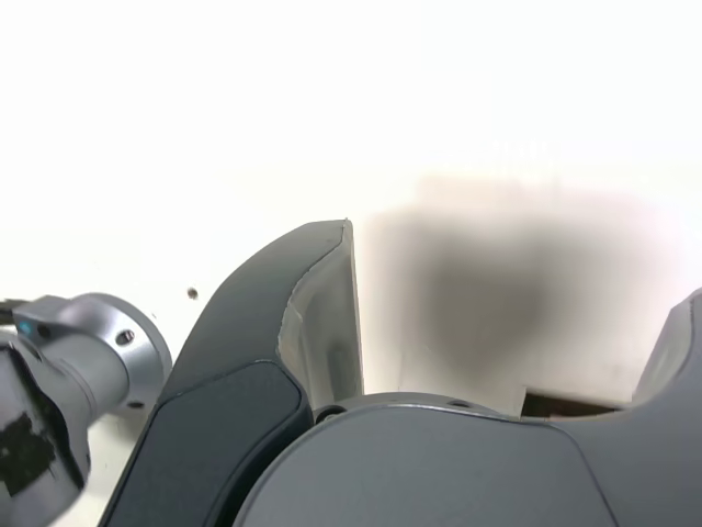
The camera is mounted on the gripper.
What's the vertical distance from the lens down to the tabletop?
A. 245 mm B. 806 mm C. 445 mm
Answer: A
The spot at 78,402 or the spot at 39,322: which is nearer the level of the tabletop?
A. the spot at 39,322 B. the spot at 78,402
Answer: A
